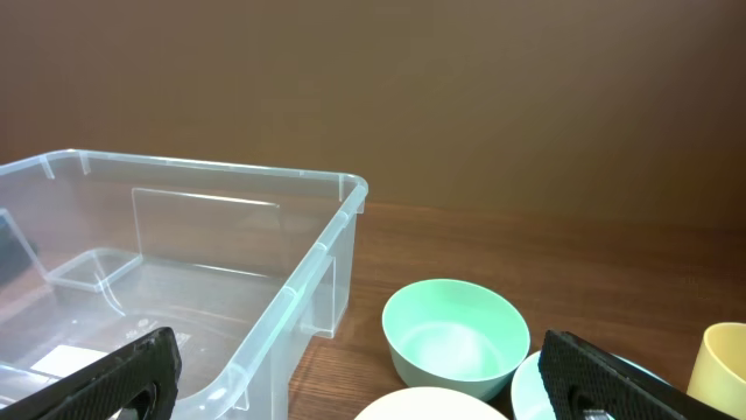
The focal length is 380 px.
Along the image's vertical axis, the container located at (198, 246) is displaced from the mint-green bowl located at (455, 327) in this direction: up.
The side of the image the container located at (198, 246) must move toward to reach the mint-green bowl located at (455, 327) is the right.
